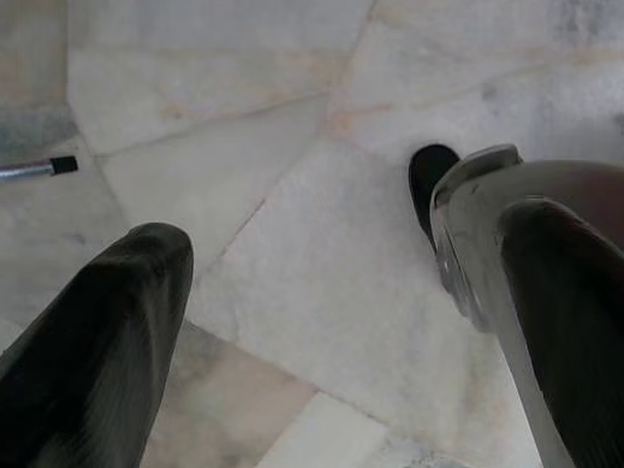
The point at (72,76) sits 639 millimeters from the camera.
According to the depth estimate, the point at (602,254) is 75 millimeters from the camera.
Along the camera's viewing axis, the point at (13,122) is 667 millimeters out.
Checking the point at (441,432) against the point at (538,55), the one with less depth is the point at (538,55).
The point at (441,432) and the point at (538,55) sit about 477 millimeters from each other.
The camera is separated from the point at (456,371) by 615 millimeters.
